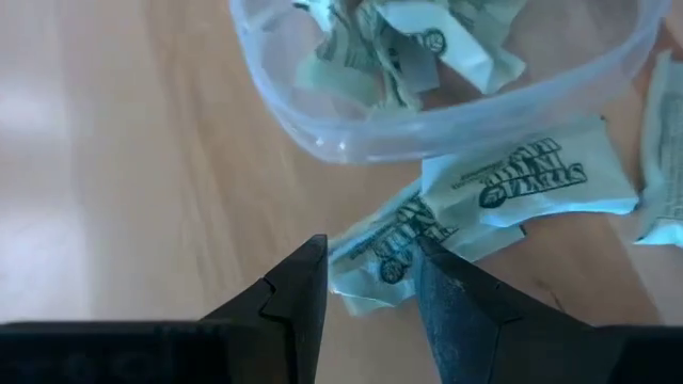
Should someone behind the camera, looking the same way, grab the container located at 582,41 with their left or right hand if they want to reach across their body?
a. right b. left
b.
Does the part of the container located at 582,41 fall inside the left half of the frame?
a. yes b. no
b.
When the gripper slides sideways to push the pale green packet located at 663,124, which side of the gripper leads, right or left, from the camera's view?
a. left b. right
b.
